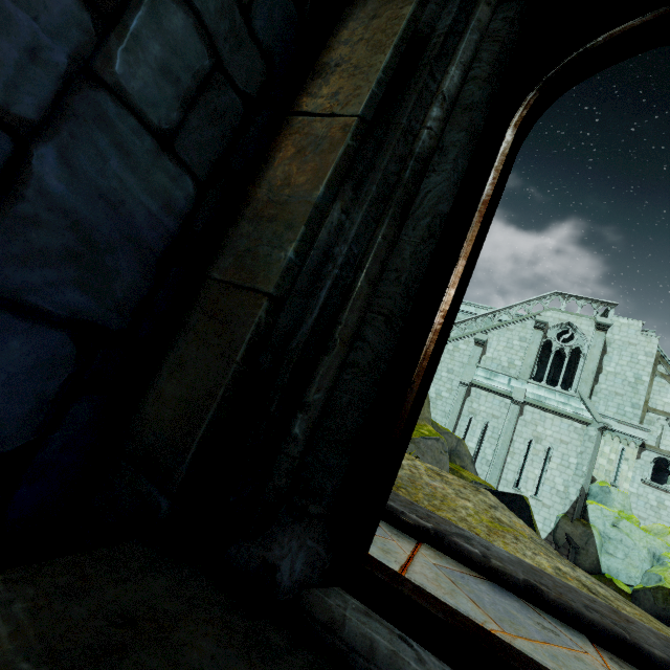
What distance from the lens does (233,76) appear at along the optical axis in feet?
3.70

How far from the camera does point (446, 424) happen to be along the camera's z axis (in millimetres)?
21047

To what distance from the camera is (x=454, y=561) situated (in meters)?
2.41

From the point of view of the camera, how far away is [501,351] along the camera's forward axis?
22797 millimetres

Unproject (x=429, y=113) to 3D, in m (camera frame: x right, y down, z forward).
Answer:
(0.34, -0.79, 1.19)

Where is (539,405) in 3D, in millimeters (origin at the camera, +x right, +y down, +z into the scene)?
(12171, 4202, 19922)

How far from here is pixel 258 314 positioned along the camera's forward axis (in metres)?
1.04

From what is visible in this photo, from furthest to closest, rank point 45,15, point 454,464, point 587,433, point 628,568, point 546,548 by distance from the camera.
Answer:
point 587,433
point 628,568
point 454,464
point 546,548
point 45,15

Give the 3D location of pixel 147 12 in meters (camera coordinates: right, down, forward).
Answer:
(-0.49, -0.84, 0.87)

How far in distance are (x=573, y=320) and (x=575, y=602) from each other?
78.8ft

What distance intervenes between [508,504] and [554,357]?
24.2 meters

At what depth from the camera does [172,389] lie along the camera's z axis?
1.05 meters

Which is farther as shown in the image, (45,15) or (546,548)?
(546,548)

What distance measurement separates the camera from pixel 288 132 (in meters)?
1.29

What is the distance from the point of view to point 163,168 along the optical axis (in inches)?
39.8

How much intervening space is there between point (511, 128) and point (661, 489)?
93.5 ft

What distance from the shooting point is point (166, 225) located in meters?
1.08

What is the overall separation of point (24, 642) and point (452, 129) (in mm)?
1708

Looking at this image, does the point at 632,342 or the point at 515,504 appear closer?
the point at 515,504

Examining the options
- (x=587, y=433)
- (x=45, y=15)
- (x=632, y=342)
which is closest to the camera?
(x=45, y=15)

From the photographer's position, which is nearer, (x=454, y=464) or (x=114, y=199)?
(x=114, y=199)

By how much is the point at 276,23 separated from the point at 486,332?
81.4 feet

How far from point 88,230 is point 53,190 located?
0.11m
